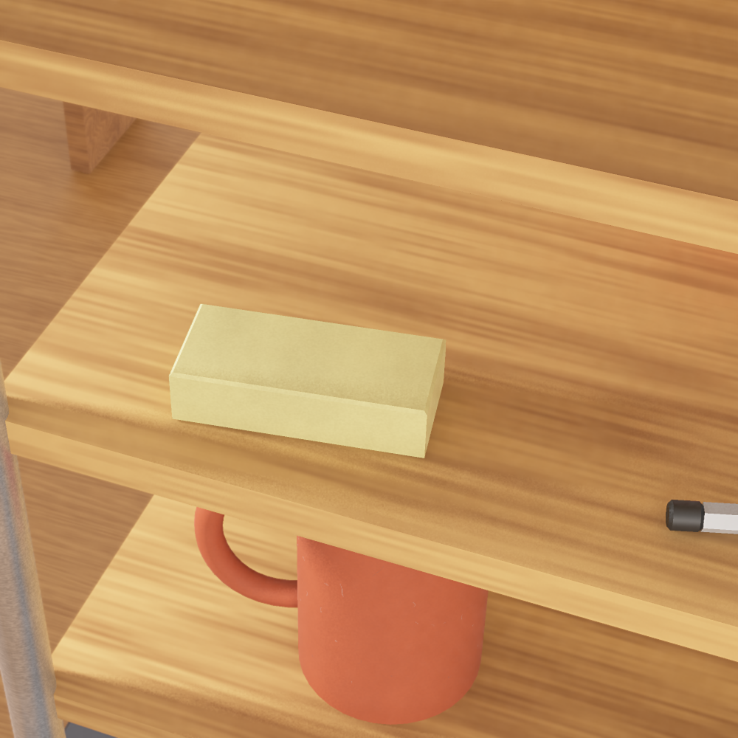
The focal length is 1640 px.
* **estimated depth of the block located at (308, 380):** 47.2 cm
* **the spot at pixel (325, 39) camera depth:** 39.5 cm
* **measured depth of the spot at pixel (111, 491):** 198.0 cm
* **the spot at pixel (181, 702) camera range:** 57.1 cm
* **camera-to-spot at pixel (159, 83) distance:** 38.4 cm
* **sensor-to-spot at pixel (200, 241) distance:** 55.1 cm
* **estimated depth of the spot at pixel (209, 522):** 55.5 cm
